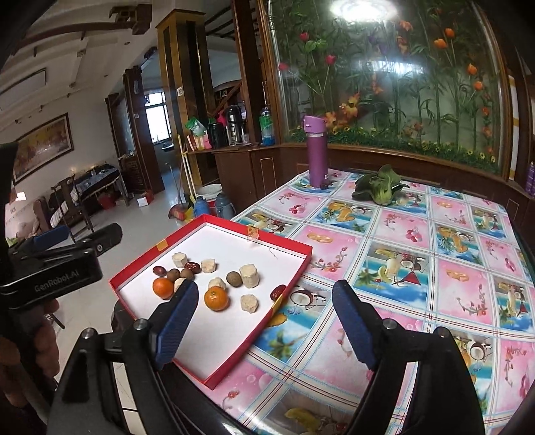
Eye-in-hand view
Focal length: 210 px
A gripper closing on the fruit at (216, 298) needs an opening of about 3.4 cm.
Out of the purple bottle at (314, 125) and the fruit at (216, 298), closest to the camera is the fruit.
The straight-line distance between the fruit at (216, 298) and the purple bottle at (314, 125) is 50.9 cm.
